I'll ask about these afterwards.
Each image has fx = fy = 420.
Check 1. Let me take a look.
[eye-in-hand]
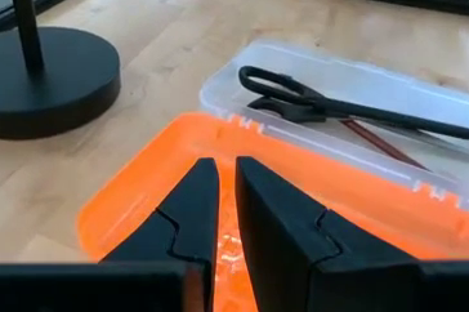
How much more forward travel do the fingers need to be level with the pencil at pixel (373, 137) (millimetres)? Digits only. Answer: 211
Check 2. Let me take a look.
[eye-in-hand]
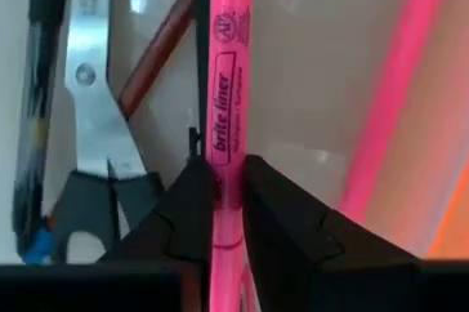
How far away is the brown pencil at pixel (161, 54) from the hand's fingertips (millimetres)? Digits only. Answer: 39
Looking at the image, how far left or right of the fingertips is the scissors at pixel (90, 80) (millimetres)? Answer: 39 to the left
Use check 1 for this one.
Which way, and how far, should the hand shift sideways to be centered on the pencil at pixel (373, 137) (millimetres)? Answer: 143 to the right
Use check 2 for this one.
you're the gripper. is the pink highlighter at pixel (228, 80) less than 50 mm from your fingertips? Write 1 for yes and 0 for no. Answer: 1
